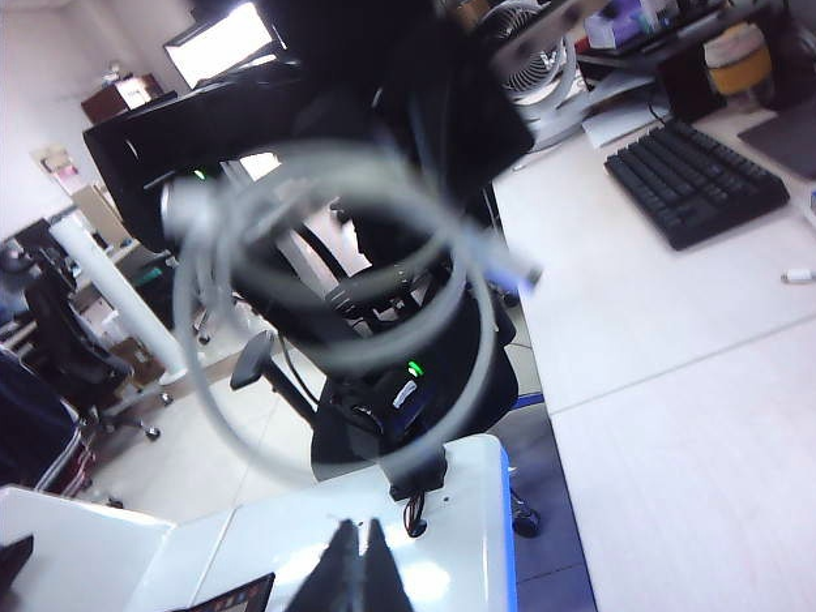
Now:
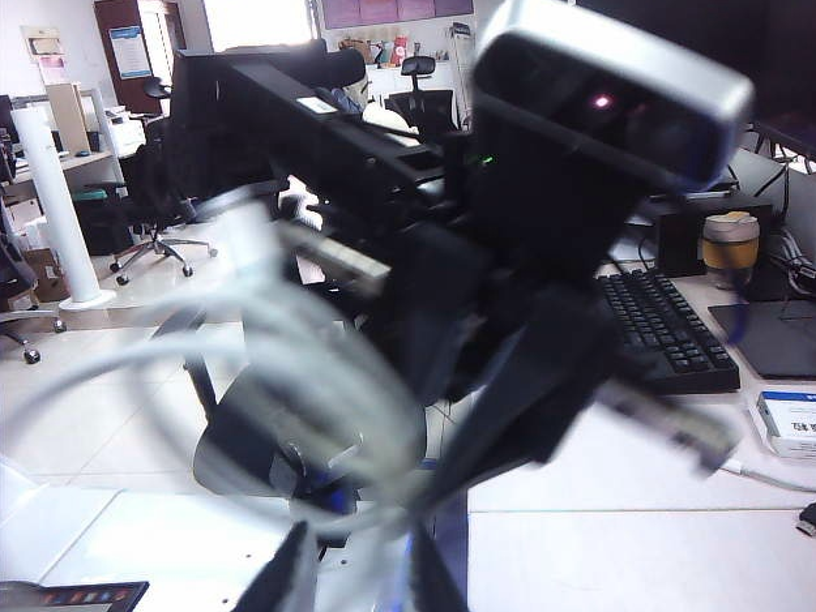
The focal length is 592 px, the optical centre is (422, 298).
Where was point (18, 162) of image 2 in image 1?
[75, 272]
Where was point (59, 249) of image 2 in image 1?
[139, 334]
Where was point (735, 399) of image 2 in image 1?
[789, 212]
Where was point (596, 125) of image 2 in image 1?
moved
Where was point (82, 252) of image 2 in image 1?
[159, 327]
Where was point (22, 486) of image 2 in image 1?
[155, 535]
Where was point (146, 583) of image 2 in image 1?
[272, 574]
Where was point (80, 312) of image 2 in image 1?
[179, 381]
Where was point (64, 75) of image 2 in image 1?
[82, 179]
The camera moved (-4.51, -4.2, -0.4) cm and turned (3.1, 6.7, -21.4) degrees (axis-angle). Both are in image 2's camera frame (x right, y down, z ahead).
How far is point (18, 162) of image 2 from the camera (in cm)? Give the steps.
Same point in image 1: (75, 272)
Lens distortion: small
With the camera's turn undone = (75, 272) rotated by (-3.1, -6.7, 21.4) degrees = (10, 156)
Disparity in x = 10 - 18 = -8 px, too small to triangulate
Depth by eye ≈ 361.0 cm
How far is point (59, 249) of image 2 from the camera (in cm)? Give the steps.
Same point in image 1: (139, 334)
Lens distortion: small
With the camera's turn undone = (139, 334) rotated by (-3.1, -6.7, 21.4) degrees = (51, 243)
Disparity in x = 51 - 59 = -8 px, too small to triangulate
Depth by eye ≈ 342.7 cm
